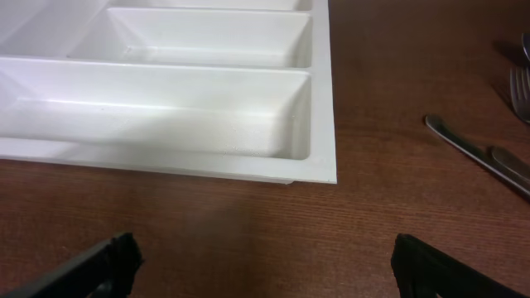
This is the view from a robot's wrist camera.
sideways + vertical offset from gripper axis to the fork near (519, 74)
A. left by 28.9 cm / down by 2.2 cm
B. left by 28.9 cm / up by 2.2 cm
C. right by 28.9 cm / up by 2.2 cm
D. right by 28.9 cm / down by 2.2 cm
C. right by 28.9 cm / up by 2.2 cm
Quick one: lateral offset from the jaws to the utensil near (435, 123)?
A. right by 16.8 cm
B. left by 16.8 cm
A. right by 16.8 cm
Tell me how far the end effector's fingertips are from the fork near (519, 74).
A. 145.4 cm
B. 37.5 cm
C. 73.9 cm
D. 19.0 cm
B. 37.5 cm
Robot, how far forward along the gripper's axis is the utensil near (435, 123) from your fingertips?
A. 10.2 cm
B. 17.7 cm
B. 17.7 cm
